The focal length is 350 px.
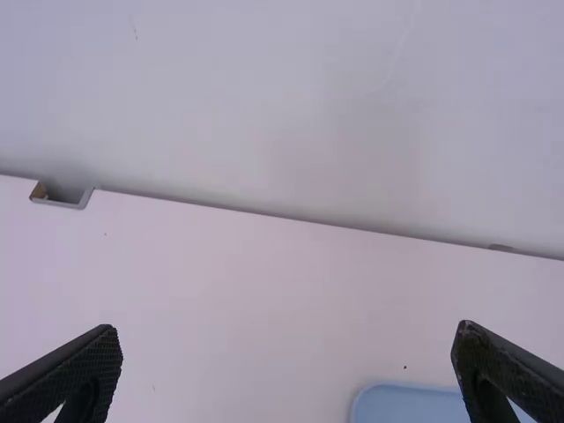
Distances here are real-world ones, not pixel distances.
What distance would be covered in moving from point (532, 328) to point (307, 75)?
391 millimetres

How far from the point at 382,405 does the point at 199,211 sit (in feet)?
0.951

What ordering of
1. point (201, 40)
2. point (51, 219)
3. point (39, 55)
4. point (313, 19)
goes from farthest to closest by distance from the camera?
point (51, 219) > point (39, 55) > point (201, 40) > point (313, 19)

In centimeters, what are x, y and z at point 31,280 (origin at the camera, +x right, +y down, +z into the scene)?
(-25.8, 6.7, 35.0)

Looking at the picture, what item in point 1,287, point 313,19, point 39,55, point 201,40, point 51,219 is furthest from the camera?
point 51,219

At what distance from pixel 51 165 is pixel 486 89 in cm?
47.9

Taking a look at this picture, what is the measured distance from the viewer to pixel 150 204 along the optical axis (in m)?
0.422

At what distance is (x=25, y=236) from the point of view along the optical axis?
1.231 ft

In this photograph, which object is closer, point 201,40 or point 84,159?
point 201,40

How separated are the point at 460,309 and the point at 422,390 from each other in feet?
0.374

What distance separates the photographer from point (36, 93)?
1.099ft

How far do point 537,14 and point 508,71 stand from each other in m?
0.044

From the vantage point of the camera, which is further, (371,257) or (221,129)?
(371,257)

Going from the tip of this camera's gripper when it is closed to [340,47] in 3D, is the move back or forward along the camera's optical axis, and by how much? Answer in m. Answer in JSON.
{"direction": "forward", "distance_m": 0.173}

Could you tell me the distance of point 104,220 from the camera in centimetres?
40.0

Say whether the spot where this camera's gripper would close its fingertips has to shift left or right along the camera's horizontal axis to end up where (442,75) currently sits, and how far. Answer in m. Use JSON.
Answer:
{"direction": "right", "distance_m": 0.130}

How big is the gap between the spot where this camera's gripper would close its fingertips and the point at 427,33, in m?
0.256

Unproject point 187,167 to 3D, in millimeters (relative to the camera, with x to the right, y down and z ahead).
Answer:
(-112, -56, 405)

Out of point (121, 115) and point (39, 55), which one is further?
point (121, 115)

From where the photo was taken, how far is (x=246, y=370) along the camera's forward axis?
0.335 metres

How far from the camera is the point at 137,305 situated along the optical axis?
0.353 m

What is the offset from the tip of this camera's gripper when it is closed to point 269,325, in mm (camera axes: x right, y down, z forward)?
(-15, 81, 267)

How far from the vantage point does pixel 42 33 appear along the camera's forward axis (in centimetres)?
28.2

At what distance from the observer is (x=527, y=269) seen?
1.486 feet

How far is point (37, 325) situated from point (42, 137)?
205 mm

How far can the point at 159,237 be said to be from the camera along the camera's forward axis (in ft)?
1.309

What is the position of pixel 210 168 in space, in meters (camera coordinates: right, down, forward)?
(-0.085, -0.055, 0.403)
